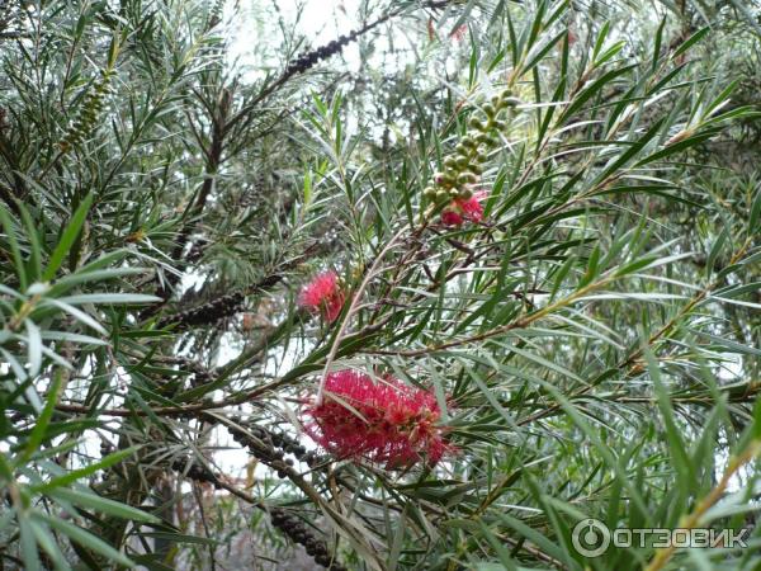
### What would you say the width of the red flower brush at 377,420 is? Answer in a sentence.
The red flower brush at 377,420 has a width of 4.9 cm.

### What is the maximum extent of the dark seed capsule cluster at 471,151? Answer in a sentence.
Tip to tip, the dark seed capsule cluster at 471,151 measures about 6.9 cm.

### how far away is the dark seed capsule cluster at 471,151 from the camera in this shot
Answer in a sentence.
The dark seed capsule cluster at 471,151 has a depth from the camera of 58.7 cm.

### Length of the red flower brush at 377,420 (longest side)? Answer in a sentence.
Taking its longest dimension, the red flower brush at 377,420 measures about 8.9 cm.

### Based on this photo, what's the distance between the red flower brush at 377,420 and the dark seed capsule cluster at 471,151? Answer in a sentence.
The straight-line distance between the red flower brush at 377,420 and the dark seed capsule cluster at 471,151 is 16.8 cm.

